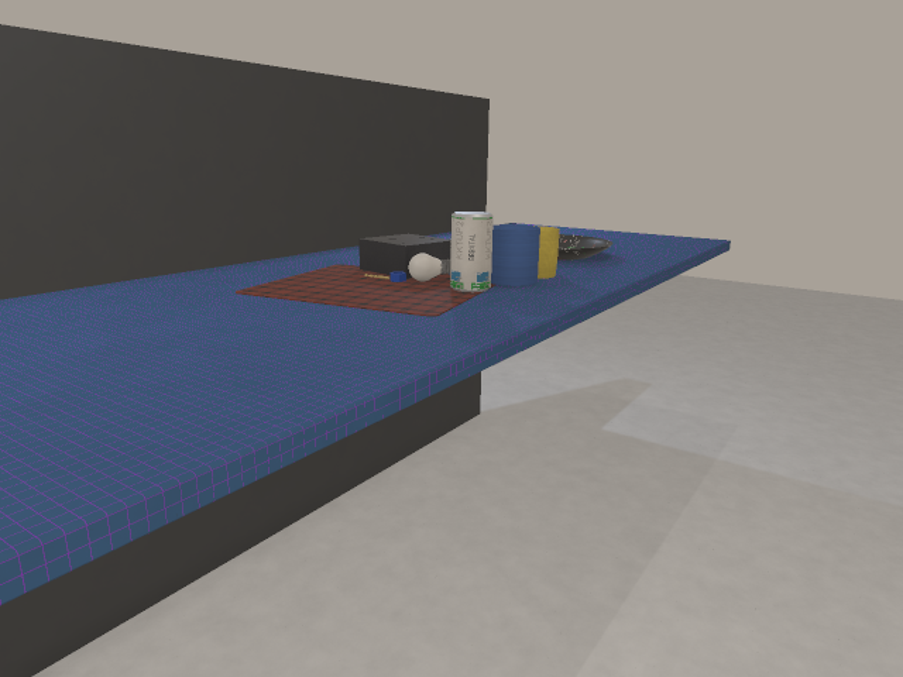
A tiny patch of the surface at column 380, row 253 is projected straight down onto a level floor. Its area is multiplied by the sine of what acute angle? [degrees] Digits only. 0
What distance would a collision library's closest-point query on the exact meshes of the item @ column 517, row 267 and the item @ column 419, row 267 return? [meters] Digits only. 0.03
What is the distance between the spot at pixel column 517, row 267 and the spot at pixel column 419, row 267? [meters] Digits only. 0.16
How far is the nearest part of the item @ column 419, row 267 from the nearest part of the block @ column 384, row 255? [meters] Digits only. 0.01
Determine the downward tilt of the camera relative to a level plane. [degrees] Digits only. 16
